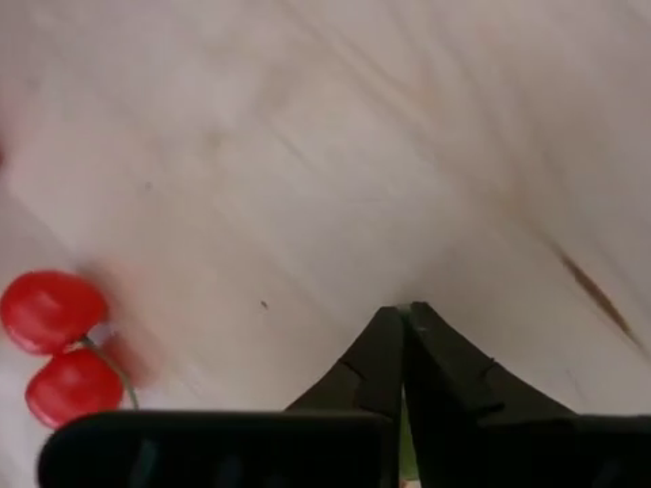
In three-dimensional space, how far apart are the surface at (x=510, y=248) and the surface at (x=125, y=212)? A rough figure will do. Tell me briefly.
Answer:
About 10 centimeters, straight-line.
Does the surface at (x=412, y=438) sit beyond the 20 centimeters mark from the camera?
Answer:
no
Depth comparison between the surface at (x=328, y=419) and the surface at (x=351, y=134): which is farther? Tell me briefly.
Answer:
My answer is the surface at (x=351, y=134).
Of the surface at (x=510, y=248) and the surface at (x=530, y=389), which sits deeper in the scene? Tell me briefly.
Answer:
It's the surface at (x=510, y=248).
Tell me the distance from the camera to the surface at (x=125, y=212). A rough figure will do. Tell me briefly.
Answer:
The surface at (x=125, y=212) sits about 12 centimeters away.
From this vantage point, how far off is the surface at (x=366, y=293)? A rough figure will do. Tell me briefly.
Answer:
Close to 10 centimeters.
